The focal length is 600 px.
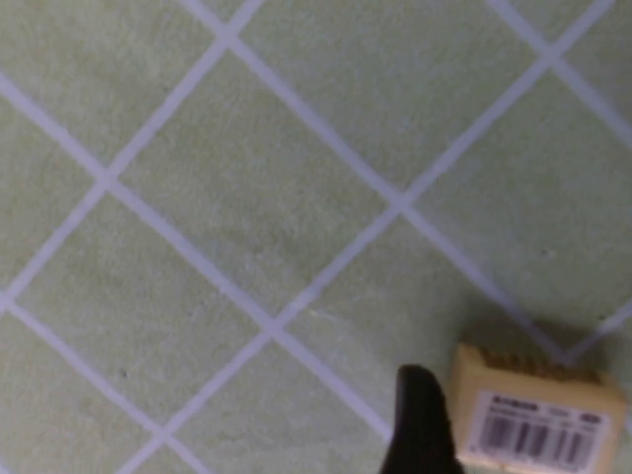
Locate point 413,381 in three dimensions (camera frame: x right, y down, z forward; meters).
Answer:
(0.018, 0.023, 0.106)

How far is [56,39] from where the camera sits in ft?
0.451

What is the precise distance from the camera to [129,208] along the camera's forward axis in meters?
0.146

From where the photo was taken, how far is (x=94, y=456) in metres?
0.165

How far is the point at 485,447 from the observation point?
13.2 centimetres

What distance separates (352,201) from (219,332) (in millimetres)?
47

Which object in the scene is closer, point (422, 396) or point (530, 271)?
point (422, 396)

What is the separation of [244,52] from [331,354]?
74 mm

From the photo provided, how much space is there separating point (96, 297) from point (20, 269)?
0.021m

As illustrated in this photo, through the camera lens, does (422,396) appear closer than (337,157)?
Yes

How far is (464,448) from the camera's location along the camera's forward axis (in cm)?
13.2

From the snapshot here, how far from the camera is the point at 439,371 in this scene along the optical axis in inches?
5.81

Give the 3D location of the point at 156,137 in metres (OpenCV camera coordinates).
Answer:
(-0.037, -0.026, 0.141)

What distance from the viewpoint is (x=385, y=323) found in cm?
14.6

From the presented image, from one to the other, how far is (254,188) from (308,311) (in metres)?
0.033

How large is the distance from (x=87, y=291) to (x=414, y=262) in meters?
0.082

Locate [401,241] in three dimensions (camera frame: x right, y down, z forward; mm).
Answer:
(20, -2, 140)

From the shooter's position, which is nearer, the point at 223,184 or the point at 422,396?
the point at 422,396

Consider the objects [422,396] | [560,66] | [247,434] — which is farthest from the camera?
[247,434]

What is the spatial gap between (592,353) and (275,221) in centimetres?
8.1

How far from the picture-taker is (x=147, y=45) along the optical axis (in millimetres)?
135

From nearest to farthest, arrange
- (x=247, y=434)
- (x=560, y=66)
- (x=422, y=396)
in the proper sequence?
(x=422, y=396) → (x=560, y=66) → (x=247, y=434)

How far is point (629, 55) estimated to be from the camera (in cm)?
12.5
